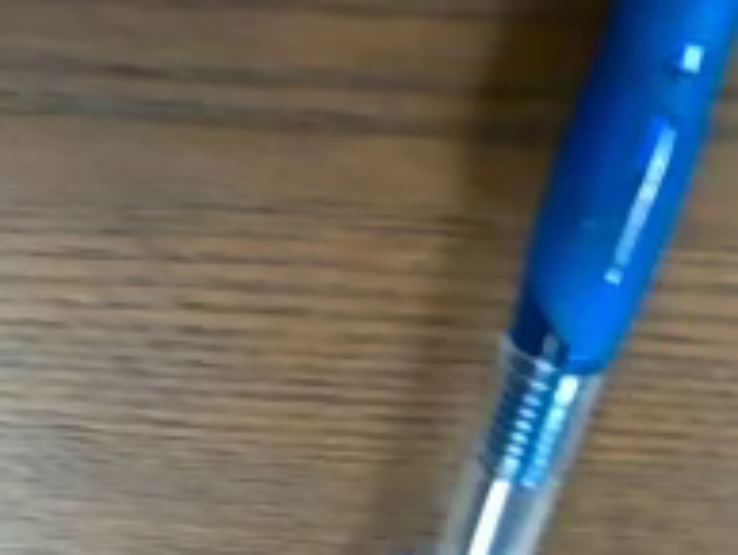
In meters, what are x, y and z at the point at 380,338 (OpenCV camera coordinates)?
(0.001, 0.007, 0.132)

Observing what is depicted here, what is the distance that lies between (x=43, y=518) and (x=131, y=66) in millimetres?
57

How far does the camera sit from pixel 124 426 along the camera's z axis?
139 mm

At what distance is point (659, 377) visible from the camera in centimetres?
13.1

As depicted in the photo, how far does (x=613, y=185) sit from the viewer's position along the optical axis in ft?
0.363

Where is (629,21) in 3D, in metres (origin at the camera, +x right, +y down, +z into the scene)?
(0.022, -0.022, 0.108)

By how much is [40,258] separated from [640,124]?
2.49 inches

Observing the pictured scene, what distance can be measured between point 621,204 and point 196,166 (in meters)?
0.042

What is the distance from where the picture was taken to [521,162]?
12.2 centimetres

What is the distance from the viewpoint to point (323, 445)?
0.138 m

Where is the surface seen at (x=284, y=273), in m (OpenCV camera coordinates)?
(-0.009, 0.000, 0.129)

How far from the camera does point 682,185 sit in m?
0.113

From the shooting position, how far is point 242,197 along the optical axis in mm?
126

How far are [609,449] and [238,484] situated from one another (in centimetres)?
4.2

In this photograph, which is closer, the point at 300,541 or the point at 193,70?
the point at 193,70

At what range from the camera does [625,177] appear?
0.362ft

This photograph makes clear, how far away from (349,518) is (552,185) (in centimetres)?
4.9

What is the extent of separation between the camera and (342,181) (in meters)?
0.125

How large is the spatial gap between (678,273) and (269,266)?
0.136ft
